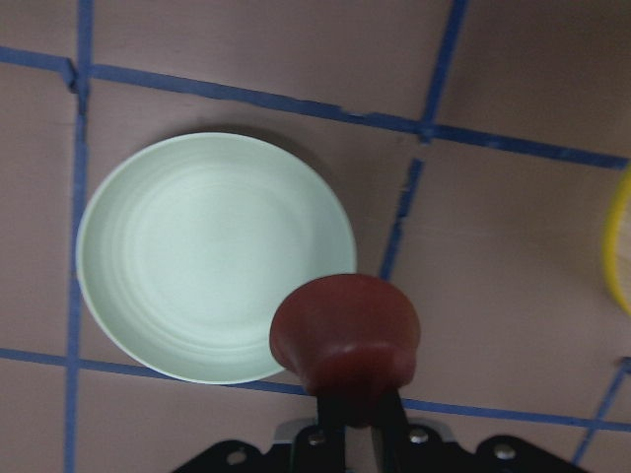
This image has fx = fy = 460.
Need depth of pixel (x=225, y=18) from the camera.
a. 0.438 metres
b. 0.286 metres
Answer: b
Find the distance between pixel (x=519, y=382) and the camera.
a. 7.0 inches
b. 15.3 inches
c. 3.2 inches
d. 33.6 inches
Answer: b
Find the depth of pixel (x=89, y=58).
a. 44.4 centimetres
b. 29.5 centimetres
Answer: b
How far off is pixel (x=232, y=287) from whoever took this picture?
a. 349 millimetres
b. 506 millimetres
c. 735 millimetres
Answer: a
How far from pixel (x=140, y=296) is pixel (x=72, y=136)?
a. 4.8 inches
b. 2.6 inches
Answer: a
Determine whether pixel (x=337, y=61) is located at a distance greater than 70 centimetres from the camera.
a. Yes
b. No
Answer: b
